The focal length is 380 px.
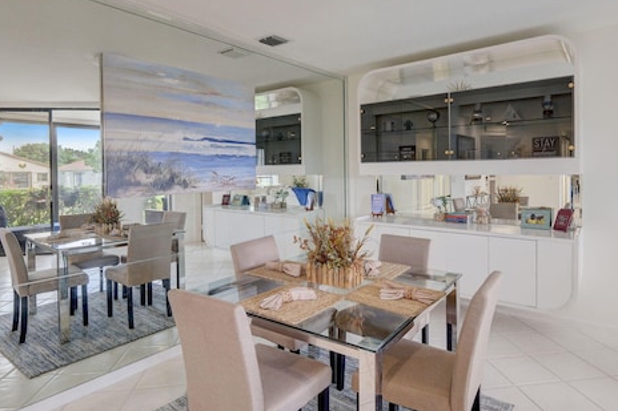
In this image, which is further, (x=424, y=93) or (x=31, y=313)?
(x=424, y=93)

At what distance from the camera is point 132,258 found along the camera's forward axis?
3.01 meters

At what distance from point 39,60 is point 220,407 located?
2.51 meters

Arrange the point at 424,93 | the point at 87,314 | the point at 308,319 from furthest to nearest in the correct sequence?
the point at 424,93, the point at 87,314, the point at 308,319

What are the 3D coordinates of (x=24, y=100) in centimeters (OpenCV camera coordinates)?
(-191, -72, 260)

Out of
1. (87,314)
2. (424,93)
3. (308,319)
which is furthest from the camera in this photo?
(424,93)

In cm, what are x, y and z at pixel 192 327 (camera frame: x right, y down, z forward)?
(-47, 49, 161)

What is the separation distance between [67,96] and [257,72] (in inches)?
63.7

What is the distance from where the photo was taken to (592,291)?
318cm

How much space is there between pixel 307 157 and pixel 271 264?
6.68 ft

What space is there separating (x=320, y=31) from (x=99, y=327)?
9.46ft

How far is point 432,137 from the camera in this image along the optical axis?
3708 mm

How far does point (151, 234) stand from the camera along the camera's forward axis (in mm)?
3065

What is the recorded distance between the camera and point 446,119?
359 centimetres

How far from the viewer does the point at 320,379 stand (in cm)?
182

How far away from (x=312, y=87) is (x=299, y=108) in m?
0.36

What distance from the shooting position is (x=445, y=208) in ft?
13.1

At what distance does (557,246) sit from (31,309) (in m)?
3.79

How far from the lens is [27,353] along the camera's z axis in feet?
8.65

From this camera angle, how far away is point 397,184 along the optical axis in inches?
172

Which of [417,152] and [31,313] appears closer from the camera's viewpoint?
[31,313]

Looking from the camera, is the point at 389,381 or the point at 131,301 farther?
the point at 131,301

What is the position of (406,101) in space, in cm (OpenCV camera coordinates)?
(104, -110, 387)
